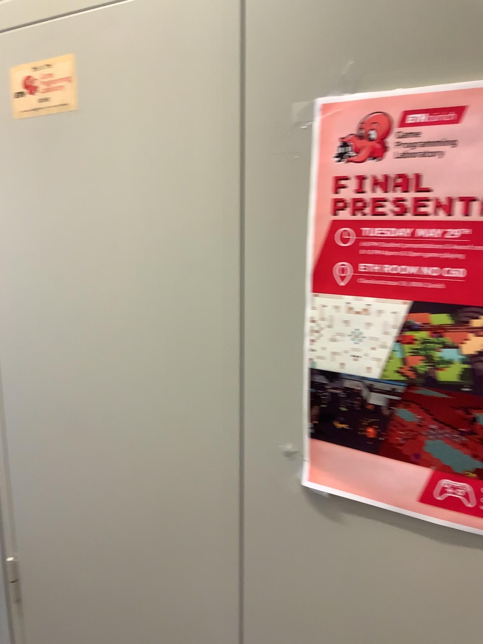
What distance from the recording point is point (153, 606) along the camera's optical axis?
80 centimetres

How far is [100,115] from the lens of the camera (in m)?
0.69

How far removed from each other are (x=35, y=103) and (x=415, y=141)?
53 centimetres

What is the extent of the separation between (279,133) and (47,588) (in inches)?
33.1

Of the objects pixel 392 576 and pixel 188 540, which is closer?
pixel 392 576

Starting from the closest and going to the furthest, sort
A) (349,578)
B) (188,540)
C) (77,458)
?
(349,578) → (188,540) → (77,458)

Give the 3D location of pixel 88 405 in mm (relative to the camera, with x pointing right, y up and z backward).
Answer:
(-227, -134, -800)

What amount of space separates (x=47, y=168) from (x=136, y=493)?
0.48 metres

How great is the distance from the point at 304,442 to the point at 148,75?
1.55 feet

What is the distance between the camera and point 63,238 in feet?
2.52

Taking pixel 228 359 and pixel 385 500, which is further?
pixel 228 359

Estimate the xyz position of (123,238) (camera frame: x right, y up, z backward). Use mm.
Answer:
(-154, 100, -709)

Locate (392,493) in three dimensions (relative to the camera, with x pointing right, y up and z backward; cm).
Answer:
(16, -19, -57)

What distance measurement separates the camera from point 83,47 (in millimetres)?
688

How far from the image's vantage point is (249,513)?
0.68 metres

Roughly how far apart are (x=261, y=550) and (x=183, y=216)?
429 millimetres

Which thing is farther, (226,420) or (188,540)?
(188,540)

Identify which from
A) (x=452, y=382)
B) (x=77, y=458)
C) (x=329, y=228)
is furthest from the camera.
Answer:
(x=77, y=458)

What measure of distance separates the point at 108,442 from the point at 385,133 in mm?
564

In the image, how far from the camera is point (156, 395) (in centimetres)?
73

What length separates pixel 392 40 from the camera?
497 millimetres

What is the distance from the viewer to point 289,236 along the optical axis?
583 mm

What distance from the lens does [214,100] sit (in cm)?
60
